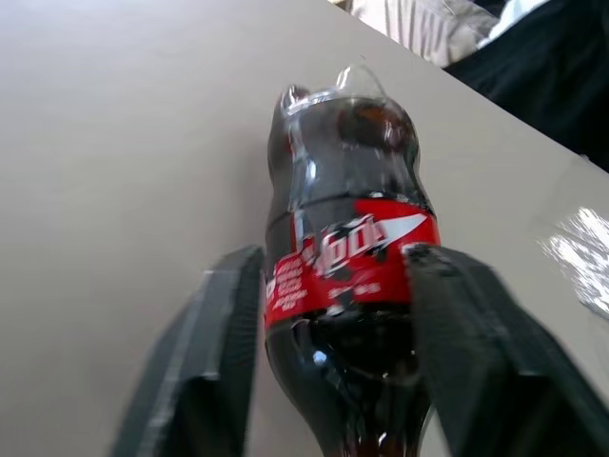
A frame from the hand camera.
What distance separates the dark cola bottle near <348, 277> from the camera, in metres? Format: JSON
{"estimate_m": 0.092}
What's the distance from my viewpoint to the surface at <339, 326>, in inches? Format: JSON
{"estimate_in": 3.4}
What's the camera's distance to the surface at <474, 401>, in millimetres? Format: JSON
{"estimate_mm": 63}
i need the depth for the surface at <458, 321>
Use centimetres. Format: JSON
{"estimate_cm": 6.8}
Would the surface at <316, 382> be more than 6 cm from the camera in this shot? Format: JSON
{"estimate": true}
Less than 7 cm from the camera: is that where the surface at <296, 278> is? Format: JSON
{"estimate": false}
